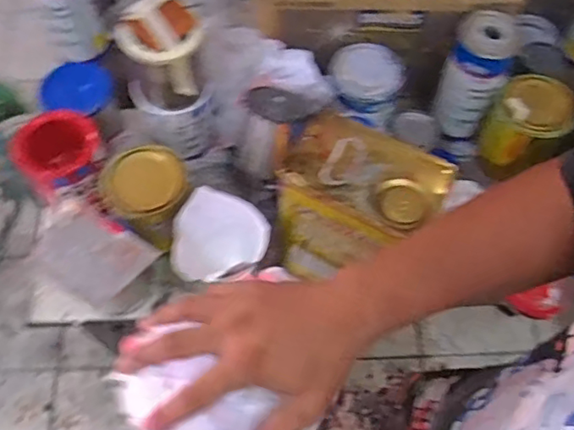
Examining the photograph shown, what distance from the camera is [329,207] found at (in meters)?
0.609

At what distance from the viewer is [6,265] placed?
5.233 ft

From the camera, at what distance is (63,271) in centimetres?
70.0

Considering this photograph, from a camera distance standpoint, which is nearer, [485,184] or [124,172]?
[124,172]

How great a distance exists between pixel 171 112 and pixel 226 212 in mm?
175

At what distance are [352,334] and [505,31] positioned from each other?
1.843 feet

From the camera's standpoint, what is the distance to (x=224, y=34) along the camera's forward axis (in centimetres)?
81.0

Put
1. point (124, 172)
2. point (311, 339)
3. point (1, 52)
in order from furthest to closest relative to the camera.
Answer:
point (1, 52) → point (124, 172) → point (311, 339)

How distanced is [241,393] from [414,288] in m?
0.143

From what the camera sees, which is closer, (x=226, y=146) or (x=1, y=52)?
(x=226, y=146)

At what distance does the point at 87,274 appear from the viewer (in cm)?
69.6

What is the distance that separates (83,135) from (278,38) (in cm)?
31.7

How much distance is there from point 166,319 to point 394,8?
567 millimetres

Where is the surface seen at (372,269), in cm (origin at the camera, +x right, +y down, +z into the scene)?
(6.3, 4.0, 42.9)

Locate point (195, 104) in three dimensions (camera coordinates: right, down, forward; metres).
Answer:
(-0.126, -0.151, 0.802)

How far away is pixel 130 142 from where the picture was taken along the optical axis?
0.839m

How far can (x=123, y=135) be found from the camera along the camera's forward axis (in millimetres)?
841

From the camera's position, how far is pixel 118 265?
2.304ft

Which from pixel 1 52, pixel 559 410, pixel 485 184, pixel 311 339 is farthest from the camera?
pixel 1 52

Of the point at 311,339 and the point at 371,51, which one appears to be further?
the point at 371,51

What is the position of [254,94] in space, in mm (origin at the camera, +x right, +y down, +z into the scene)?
(-44, -161, 782)

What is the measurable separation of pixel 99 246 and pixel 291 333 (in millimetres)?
400

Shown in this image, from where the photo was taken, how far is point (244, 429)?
0.409 meters
